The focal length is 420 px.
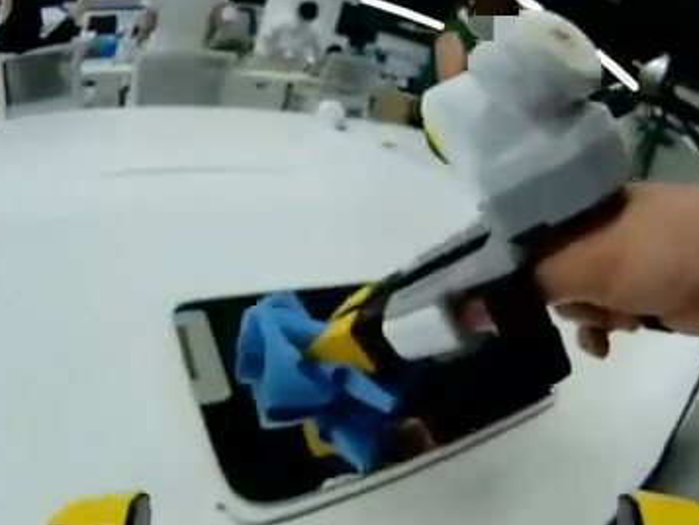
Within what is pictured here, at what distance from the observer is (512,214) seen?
0.457 ft

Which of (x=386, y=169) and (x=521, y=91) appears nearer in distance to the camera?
(x=521, y=91)

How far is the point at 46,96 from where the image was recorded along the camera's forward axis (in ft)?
4.830

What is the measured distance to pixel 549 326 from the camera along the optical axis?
14.2 centimetres

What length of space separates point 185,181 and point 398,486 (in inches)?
17.75

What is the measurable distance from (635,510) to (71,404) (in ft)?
0.812

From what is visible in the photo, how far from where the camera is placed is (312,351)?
0.215 m

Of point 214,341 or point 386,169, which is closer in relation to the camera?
point 214,341

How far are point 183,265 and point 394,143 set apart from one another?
2.722ft

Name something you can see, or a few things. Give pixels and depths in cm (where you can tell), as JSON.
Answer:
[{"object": "cloth", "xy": [308, 375], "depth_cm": 21.1}, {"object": "dark rectangular mirror", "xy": [478, 394]}]

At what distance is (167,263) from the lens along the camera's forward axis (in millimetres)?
320

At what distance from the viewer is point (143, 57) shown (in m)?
1.422

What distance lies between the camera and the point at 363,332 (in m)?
0.193

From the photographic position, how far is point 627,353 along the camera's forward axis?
1.149ft

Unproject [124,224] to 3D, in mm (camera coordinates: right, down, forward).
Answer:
(-221, -43, 368)

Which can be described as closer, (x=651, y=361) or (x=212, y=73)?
(x=651, y=361)

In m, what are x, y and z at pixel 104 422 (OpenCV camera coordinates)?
(-0.128, 0.077, 0.176)

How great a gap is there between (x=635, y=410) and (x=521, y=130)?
28.1 cm
